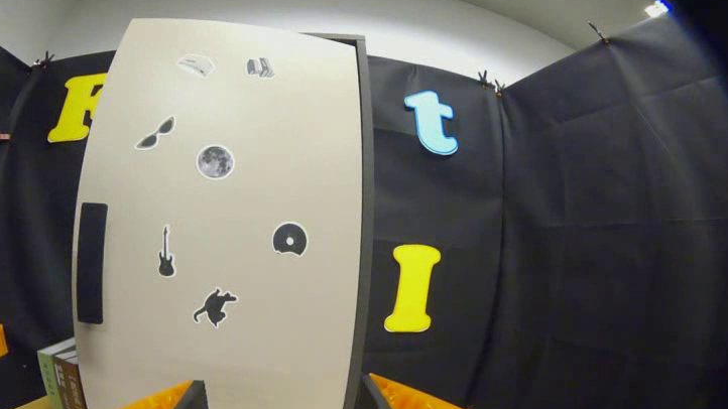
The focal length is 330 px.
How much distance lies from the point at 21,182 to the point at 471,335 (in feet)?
5.337

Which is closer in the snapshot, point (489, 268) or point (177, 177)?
point (177, 177)

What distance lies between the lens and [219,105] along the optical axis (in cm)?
35.3

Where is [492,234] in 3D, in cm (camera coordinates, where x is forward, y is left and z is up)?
(106.6, -45.4, -10.4)

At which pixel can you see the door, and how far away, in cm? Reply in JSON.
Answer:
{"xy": [234, 267], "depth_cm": 33.2}

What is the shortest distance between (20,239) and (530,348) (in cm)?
167.0

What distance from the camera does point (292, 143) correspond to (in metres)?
0.393

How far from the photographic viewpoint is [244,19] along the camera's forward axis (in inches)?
43.53

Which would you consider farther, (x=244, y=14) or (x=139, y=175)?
(x=244, y=14)

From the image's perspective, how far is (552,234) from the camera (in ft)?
2.957

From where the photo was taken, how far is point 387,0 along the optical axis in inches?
50.83

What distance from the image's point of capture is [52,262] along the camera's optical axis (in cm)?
59.3

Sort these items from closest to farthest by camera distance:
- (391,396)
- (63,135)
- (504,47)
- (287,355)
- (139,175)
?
1. (391,396)
2. (139,175)
3. (287,355)
4. (63,135)
5. (504,47)

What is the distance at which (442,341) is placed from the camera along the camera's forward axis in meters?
0.974

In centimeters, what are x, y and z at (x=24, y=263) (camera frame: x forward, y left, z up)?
(54.8, 99.5, -17.8)

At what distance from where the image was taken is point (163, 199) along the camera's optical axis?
30.4 cm

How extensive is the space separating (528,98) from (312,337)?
1.155m

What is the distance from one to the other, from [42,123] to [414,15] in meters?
1.617
